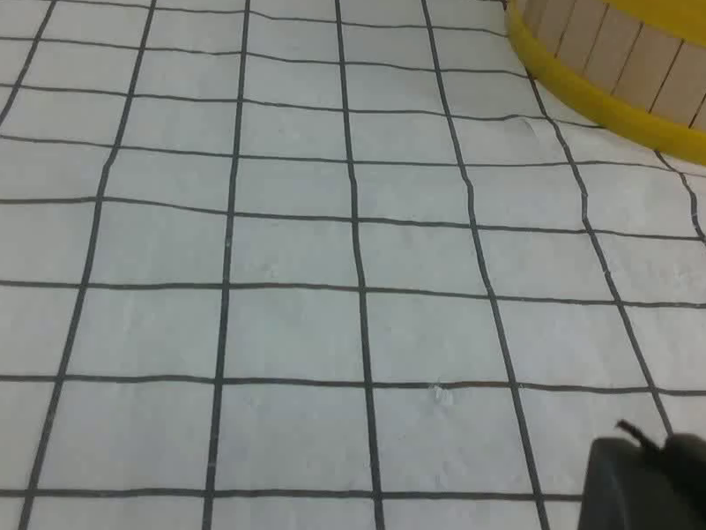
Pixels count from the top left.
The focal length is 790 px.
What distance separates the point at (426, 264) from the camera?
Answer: 29.6 cm
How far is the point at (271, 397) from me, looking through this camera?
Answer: 24.4 cm
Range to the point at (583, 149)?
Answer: 36.2 cm
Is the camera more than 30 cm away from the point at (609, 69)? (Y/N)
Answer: Y
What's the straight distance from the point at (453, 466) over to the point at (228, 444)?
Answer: 6.7 cm
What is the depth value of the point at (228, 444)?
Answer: 23.0 cm
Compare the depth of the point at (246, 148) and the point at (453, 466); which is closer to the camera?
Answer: the point at (453, 466)
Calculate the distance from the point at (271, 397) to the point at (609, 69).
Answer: 22.5 cm
